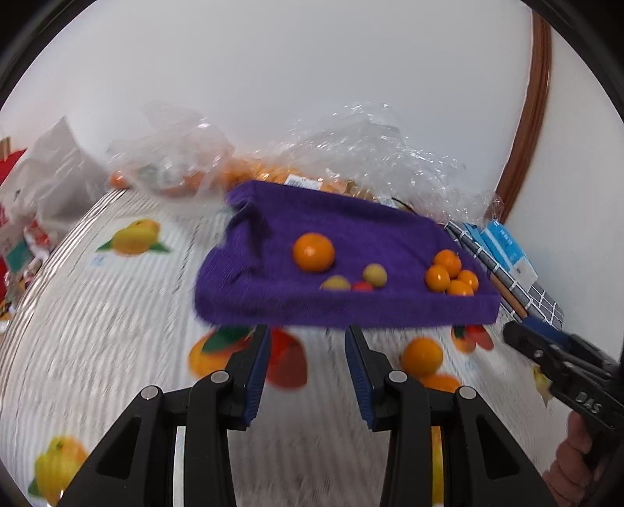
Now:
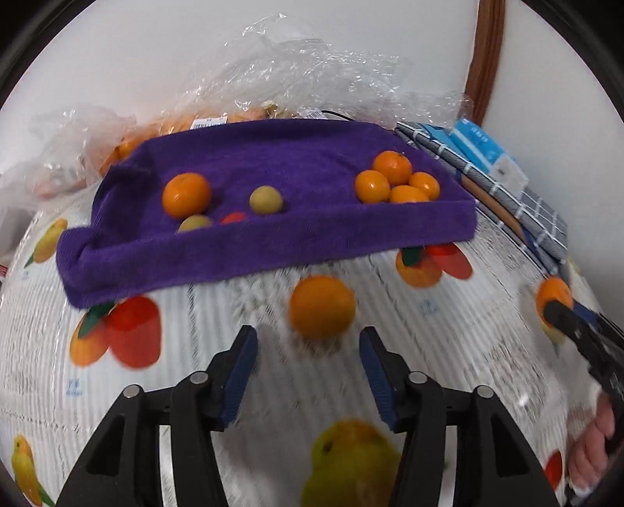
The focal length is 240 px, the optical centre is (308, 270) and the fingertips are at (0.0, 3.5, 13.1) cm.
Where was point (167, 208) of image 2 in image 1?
[297, 259]
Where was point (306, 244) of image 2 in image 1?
[407, 314]
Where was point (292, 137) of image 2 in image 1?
[371, 219]
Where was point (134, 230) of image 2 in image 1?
[261, 267]
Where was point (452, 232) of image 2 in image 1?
[484, 317]
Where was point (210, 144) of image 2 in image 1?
[307, 206]
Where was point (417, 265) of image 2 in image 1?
[462, 337]
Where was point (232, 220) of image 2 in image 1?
[363, 287]
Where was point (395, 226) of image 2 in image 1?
[455, 310]
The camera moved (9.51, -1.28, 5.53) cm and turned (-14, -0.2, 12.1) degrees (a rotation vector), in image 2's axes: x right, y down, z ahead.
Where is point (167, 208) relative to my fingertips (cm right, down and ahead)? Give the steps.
Same point in image 1: (297, 259)
Lens distortion: too large to triangulate
Depth by eye ≈ 15.9 cm
Right of the camera ≈ -11.0 cm
Down from the camera ≈ -4.8 cm
From the fingertips = (right, down, depth) − fingertips = (-11.0, -4.8, 15.9) − (0.0, 3.5, 13.1) = (-11.0, -8.3, 2.8) cm
Between the fingers? no
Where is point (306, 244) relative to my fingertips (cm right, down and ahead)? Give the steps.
Same point in image 1: (407, 314)
Lens distortion: too large to triangulate
Depth by eye ≈ 14.7 cm
Right of the camera = (x − centre x) × depth ÷ focal length = (306 − 308) × 14.7 ÷ 240 = -0.1 cm
Down from the camera = (y − centre y) × depth ÷ focal length = (244 − 270) × 14.7 ÷ 240 = -1.6 cm
From the fingertips = (right, down, depth) − fingertips = (-0.1, -1.6, 14.7) − (0.0, 3.5, 13.1) = (-0.1, -5.1, 1.6) cm
Between the fingers? no
